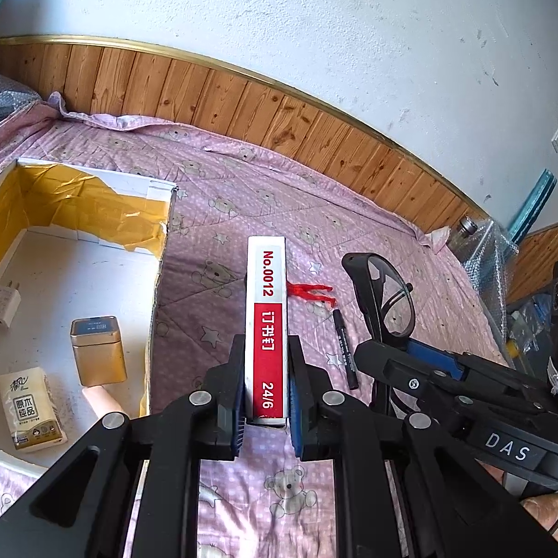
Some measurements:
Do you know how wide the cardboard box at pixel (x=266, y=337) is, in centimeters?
About 1.4cm across.
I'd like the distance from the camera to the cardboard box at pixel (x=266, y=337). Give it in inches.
Depth: 3.8in.
